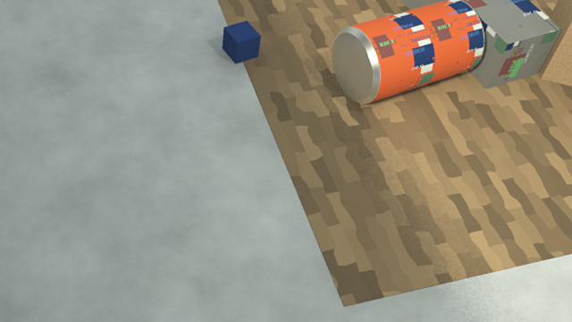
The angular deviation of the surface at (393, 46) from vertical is 60 deg.
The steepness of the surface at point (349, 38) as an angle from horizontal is 89 deg.
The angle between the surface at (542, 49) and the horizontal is 90 deg.
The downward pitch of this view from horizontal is 48 deg.
